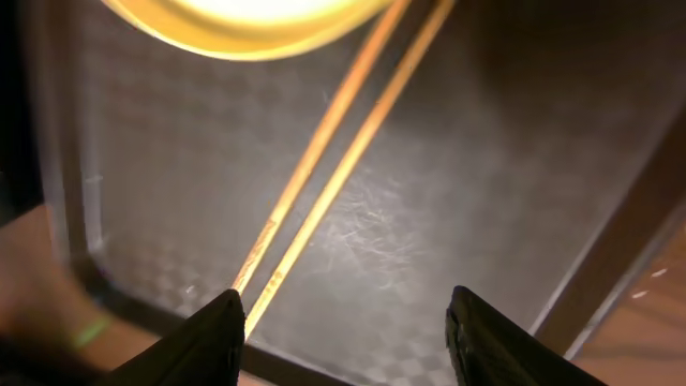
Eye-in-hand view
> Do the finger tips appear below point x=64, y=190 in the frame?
yes
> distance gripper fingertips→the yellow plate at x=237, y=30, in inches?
approx. 5.0 inches
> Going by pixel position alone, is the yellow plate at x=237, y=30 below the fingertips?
no
